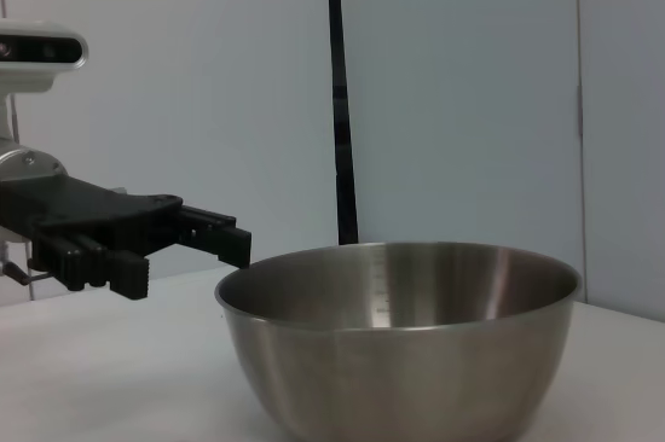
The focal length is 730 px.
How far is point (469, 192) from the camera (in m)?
0.81
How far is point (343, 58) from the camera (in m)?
1.00
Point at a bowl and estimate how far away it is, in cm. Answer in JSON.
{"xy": [382, 350], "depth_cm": 36.4}
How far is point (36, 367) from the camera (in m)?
0.60
